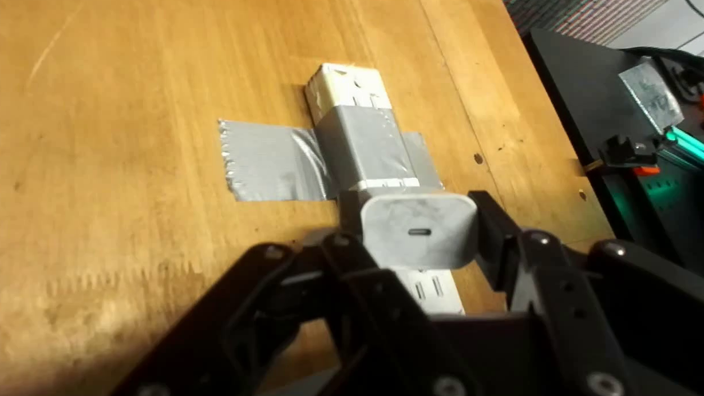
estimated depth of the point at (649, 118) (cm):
55.3
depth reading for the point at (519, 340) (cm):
8.7
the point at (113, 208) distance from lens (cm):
18.4
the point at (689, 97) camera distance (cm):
66.8
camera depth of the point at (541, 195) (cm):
35.8
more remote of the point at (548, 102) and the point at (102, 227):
point at (548, 102)
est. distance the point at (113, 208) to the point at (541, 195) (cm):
31.7
